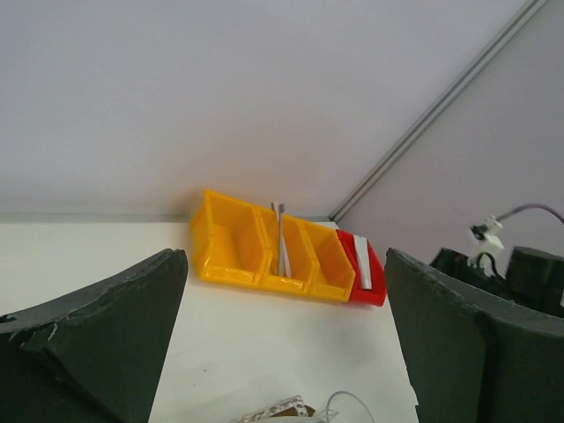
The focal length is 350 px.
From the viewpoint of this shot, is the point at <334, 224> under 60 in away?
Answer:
yep
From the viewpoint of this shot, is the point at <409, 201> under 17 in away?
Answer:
nope
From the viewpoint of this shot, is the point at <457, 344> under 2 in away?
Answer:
nope
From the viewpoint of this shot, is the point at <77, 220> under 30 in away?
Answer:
yep
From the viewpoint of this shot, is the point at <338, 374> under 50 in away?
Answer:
yep
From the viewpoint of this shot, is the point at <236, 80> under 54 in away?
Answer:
yep
